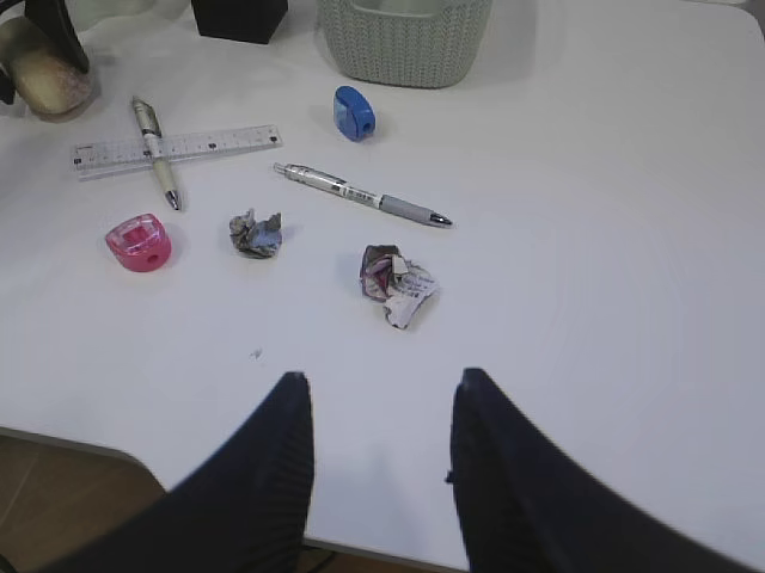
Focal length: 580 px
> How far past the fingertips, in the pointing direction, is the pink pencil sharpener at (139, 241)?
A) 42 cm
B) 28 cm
B
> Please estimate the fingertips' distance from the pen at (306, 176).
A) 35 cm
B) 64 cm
A
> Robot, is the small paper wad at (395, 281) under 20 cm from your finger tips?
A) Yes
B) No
B
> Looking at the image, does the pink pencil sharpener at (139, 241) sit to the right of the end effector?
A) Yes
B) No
B
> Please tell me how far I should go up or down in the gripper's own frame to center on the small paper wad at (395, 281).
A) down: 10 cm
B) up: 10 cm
A
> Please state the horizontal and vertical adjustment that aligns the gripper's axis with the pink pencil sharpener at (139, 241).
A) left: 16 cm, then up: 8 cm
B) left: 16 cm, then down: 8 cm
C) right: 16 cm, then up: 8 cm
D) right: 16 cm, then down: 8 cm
B
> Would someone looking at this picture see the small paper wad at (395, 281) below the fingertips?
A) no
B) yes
A
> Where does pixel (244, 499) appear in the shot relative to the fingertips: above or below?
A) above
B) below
B
